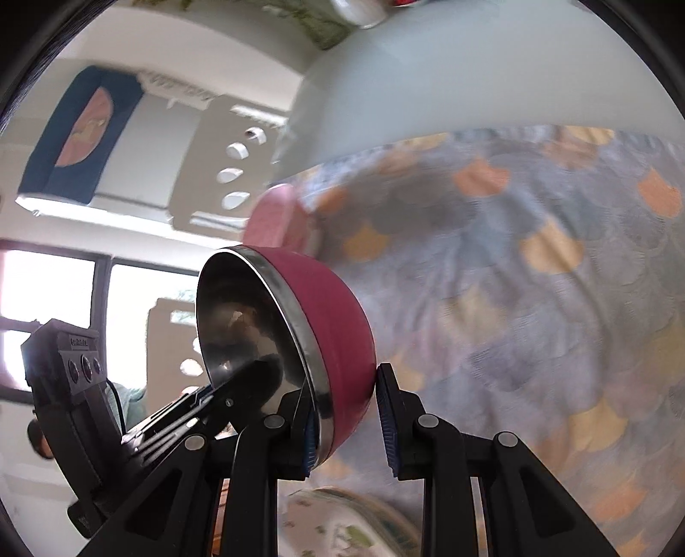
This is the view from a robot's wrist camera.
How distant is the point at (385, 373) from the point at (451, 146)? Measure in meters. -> 0.24 meters
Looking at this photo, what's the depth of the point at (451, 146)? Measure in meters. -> 0.22 meters
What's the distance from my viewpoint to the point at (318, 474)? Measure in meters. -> 0.29 meters
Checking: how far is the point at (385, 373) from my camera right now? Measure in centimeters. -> 11 centimeters
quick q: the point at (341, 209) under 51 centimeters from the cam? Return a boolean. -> true
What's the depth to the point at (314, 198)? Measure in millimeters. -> 355 millimeters
